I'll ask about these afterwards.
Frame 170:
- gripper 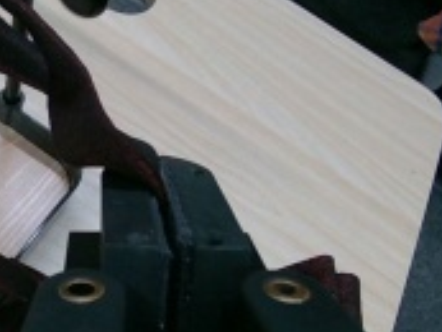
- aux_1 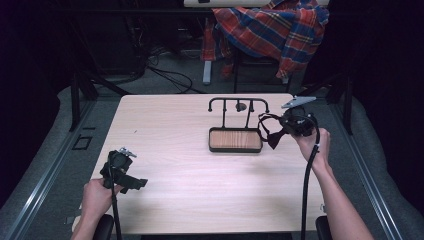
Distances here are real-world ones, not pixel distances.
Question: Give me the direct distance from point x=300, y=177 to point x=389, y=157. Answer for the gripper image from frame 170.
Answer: 3.0 inches.

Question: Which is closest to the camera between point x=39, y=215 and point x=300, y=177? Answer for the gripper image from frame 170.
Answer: Point x=39, y=215.

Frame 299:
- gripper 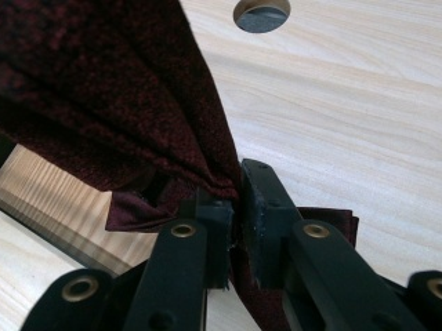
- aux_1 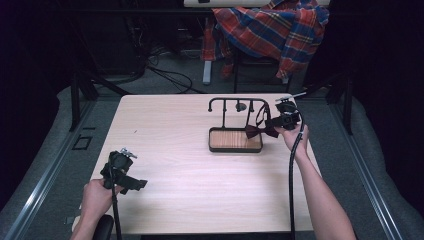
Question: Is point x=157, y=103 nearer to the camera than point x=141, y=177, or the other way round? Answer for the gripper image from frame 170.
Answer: Point x=141, y=177.

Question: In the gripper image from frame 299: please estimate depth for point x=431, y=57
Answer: 8.7 inches.

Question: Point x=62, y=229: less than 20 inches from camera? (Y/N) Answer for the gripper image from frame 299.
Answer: Y.

